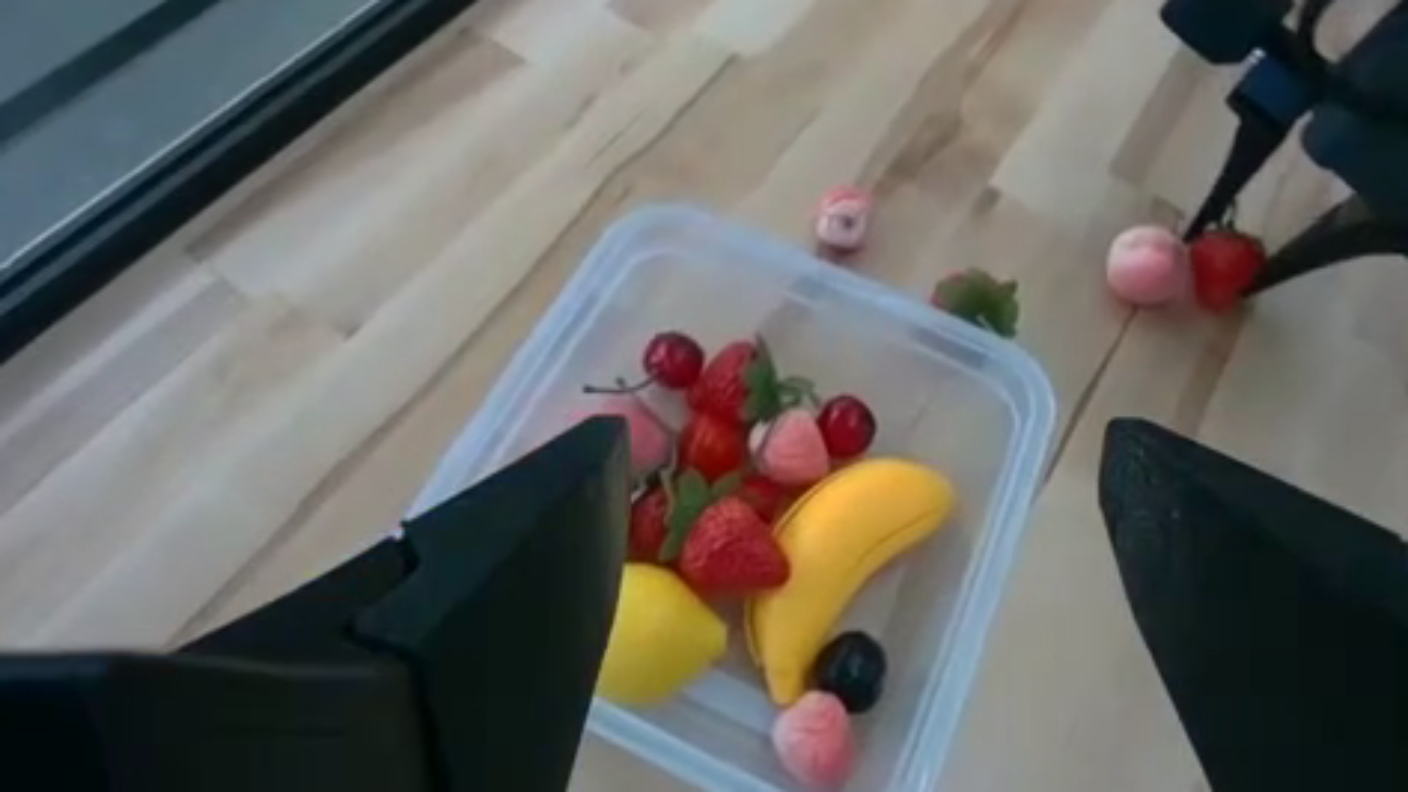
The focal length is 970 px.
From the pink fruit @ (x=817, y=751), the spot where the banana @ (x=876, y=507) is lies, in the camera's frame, 2.4 centimeters right, 7.2 centimeters up and 4.6 centimeters forward.
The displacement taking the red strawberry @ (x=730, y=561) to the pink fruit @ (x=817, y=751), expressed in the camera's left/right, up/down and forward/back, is 3.1 centimeters right, 5.7 centimeters down and 2.9 centimeters back.
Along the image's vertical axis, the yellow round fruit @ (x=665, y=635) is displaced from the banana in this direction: down.
